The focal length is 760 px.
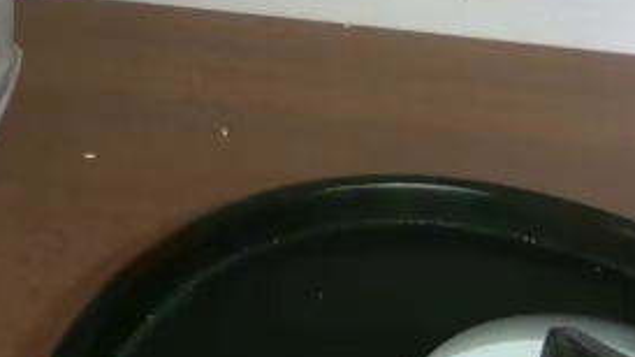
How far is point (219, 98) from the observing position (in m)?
0.507

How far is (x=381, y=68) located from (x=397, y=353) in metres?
0.282

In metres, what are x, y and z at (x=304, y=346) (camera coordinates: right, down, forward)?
(-0.007, 0.072, 0.339)

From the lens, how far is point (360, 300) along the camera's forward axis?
1.207 feet

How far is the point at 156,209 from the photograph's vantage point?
15.76 inches

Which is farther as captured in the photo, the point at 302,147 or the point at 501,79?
the point at 501,79

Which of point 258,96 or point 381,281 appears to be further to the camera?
point 258,96

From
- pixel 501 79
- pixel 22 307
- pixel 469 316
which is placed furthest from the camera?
pixel 501 79

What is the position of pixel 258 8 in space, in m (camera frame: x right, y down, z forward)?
(-0.050, -0.144, 0.628)

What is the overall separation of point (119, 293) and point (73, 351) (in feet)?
0.128

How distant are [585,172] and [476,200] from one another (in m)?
0.111

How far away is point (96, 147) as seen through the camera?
43.8cm

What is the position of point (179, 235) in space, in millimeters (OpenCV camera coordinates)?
(-67, 27, 360)

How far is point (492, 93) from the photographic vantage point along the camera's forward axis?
1.871ft

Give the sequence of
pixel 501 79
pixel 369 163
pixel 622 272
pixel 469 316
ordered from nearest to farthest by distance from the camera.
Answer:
pixel 469 316, pixel 622 272, pixel 369 163, pixel 501 79

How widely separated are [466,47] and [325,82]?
5.68 inches

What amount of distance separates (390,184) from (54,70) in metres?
0.252

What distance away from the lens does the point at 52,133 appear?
0.442 m

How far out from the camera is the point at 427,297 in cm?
37.7

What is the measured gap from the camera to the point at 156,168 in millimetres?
430

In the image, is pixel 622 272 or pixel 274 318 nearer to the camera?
pixel 274 318

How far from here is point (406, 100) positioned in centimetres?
54.2

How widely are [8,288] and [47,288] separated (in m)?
0.018
